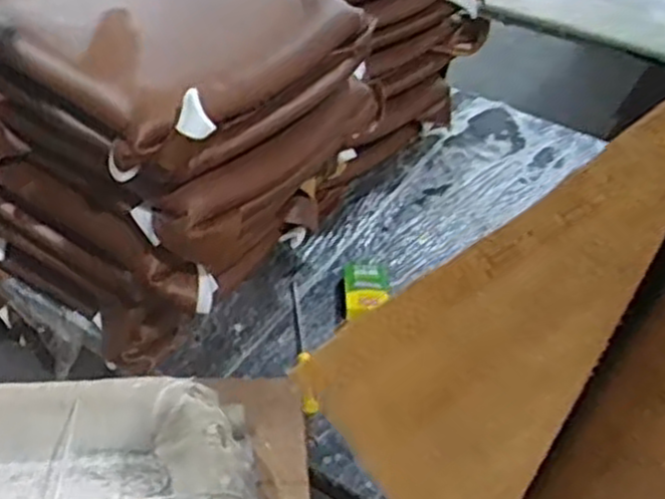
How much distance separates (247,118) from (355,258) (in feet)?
1.619

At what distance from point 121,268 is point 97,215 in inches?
3.45

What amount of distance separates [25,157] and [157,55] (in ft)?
0.908

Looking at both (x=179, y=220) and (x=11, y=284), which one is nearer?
(x=179, y=220)

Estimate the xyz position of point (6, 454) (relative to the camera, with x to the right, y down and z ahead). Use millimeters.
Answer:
(-345, 217, 810)

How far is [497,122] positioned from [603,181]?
5.038ft

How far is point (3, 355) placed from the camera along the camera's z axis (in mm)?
2193

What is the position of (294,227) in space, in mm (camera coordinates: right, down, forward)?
(-73, -41, 1504)

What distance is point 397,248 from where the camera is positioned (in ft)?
5.039

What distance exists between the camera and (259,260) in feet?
4.809

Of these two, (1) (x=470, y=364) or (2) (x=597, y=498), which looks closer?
(1) (x=470, y=364)

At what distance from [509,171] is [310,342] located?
65.7 cm

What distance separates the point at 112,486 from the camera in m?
0.811

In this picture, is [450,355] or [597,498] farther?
[597,498]

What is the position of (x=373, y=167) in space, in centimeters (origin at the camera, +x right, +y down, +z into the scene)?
(8.1, -16.8, 164.7)

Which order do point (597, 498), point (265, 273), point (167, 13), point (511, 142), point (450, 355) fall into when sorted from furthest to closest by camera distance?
point (511, 142) > point (265, 273) > point (167, 13) > point (597, 498) > point (450, 355)

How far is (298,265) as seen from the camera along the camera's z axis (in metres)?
1.497

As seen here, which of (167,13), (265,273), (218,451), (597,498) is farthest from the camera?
(265,273)

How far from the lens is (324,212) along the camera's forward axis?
1.567m

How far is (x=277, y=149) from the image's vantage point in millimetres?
1202

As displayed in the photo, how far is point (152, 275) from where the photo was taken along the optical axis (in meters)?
1.154

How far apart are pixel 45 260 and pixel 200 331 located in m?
0.287

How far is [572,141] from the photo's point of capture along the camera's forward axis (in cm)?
177.8
